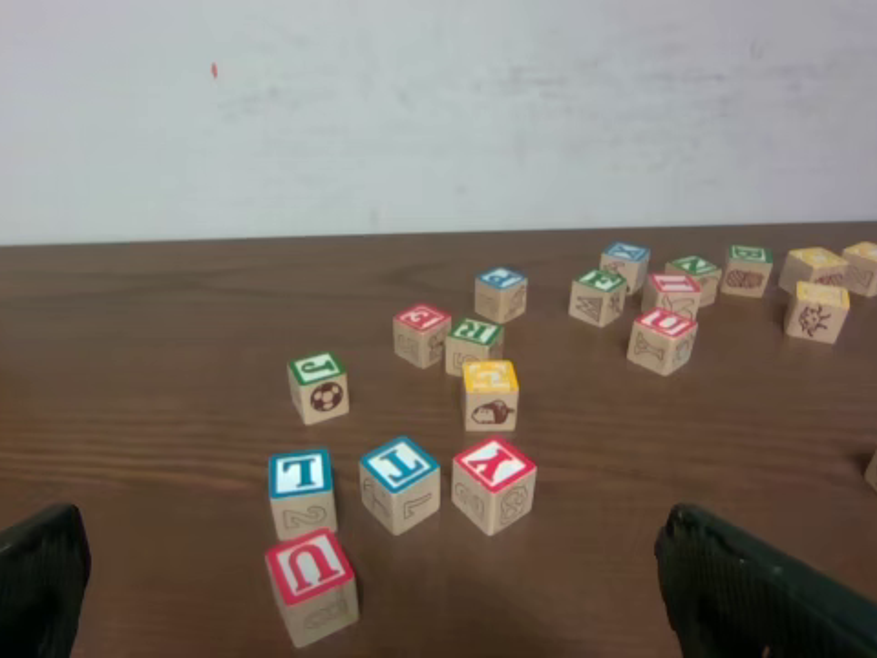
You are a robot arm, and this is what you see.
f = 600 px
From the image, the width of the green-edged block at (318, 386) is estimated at 3.4 centimeters.
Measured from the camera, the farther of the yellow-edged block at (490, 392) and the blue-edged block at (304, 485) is the yellow-edged block.
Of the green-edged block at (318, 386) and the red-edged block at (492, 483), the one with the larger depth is the green-edged block.
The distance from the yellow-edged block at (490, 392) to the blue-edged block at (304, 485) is 12.0 centimeters.
